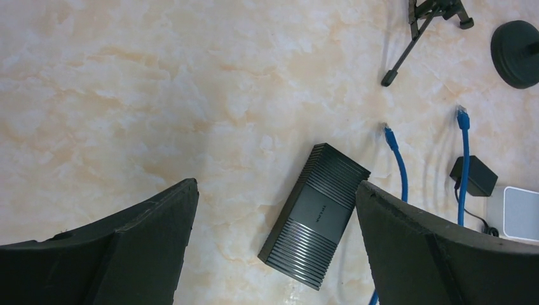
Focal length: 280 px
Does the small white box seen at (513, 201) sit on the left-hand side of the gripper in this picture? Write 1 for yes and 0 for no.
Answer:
0
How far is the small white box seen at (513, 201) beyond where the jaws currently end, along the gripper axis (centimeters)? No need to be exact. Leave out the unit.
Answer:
11
